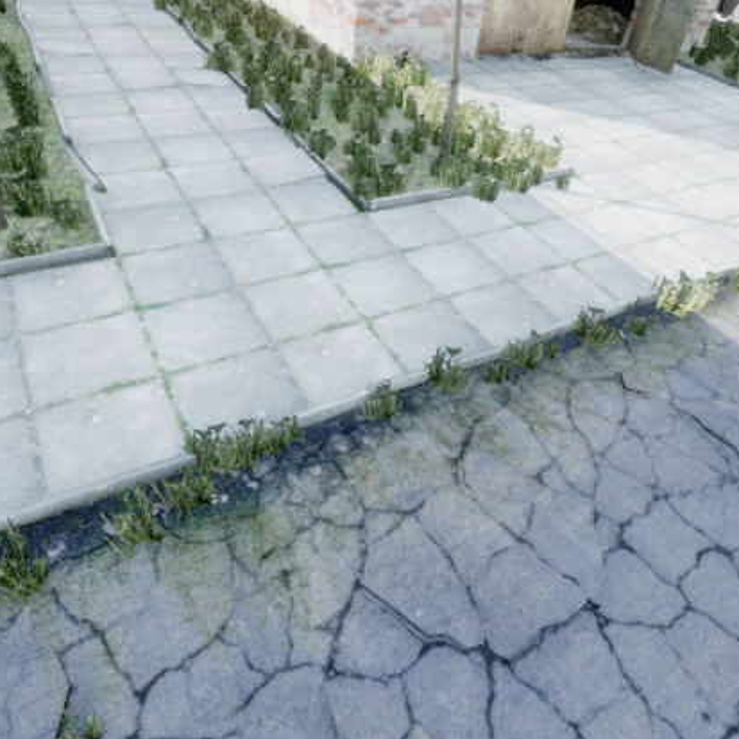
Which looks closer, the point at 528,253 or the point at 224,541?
the point at 224,541

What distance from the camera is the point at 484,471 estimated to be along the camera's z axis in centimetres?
465

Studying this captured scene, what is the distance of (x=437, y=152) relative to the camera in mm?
9257

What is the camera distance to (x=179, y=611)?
3843 millimetres

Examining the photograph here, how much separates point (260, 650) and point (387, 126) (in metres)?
8.71

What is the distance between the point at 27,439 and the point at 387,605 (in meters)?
3.02

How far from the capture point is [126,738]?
3366 millimetres

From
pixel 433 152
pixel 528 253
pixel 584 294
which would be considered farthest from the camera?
pixel 433 152

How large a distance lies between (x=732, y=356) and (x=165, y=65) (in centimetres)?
1099

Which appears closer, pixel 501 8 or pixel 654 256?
pixel 654 256

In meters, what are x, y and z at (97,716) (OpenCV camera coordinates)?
(-1.45, 1.87, 3.43)

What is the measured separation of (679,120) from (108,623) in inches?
534

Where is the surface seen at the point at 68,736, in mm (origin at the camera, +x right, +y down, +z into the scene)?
(-1486, 1829, 3192)

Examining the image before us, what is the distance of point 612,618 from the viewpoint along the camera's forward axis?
154 inches

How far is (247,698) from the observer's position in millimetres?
3514

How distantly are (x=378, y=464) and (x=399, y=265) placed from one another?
2931 mm

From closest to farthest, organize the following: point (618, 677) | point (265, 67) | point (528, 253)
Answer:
point (618, 677), point (528, 253), point (265, 67)

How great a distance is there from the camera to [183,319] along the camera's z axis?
582 cm

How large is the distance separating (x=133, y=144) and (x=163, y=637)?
7.18 m

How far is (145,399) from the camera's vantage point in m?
5.05

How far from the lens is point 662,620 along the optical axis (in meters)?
3.93

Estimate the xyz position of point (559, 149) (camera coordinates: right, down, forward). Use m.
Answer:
(3.20, -3.69, 9.05)
